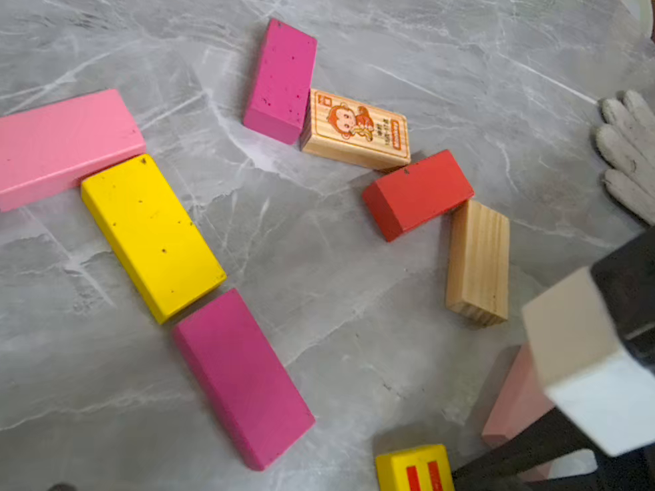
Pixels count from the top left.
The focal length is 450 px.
I need the width of the yellow block at pixel (151, 235). No need to be exact. Answer in a sentence.
The estimated width of the yellow block at pixel (151, 235) is 3 centimetres.
Could a parallel gripper set to 2 centimetres close around the magenta block at pixel (241, 375)? True or false?
False.
Can u tell how long the yellow block at pixel (151, 235) is
No need to be exact. Answer in a sentence.
Lengthwise, the yellow block at pixel (151, 235) comes in at around 6 centimetres.
Along whichever side is longest, how long is the magenta block at pixel (241, 375)? No need to be exact. Answer in a sentence.
End to end, the magenta block at pixel (241, 375) spans about 6 centimetres.
